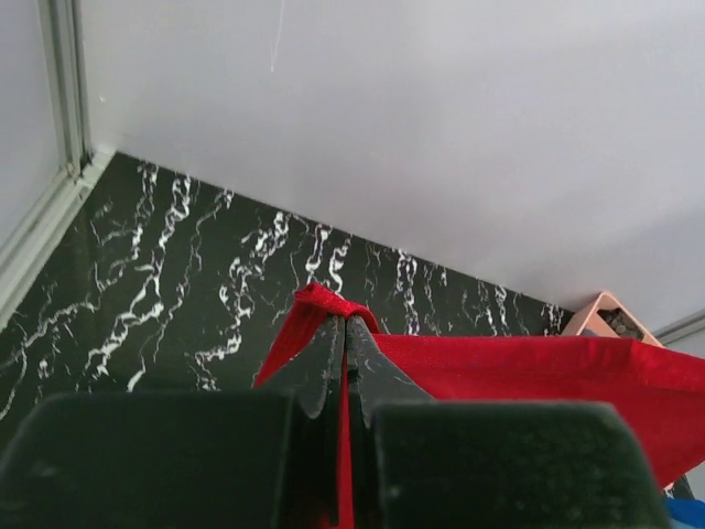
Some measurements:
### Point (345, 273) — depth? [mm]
712

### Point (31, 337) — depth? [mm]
473

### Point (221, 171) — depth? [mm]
675

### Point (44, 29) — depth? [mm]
472

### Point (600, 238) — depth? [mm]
737

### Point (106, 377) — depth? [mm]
482

